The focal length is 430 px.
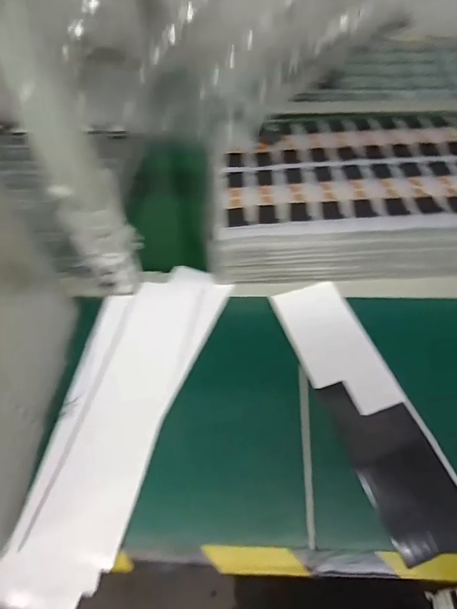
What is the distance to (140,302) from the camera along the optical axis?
54.8 centimetres

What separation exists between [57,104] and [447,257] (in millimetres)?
468

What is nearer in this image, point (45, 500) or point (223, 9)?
point (45, 500)

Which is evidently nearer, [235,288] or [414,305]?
[235,288]

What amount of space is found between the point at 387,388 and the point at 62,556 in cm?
34.6

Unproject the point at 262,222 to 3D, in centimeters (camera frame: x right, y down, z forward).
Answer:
(4.1, -9.8, 51.1)

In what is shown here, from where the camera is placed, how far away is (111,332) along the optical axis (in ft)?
1.72

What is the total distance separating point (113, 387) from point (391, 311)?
484 mm

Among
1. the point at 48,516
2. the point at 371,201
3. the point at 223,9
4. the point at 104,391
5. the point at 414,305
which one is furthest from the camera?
the point at 414,305

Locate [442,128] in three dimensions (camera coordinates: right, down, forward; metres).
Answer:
(0.322, -0.265, 0.633)

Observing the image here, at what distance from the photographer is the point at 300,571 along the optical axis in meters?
0.36

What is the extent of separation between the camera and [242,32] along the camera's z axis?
60.7cm

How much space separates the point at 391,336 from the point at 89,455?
52.5 centimetres

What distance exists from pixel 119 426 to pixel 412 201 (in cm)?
42.2

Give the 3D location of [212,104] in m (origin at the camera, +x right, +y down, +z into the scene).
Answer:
(-0.024, -0.306, 0.662)

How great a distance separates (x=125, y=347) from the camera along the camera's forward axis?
1.662ft

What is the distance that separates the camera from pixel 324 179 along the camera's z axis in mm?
556

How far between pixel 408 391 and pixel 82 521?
535mm

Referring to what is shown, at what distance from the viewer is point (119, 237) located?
0.50 meters

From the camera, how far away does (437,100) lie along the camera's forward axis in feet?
2.87

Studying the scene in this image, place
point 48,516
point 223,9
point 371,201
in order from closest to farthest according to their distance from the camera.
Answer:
point 48,516 < point 371,201 < point 223,9

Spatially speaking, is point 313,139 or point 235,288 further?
point 313,139

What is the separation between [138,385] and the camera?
1.548 ft
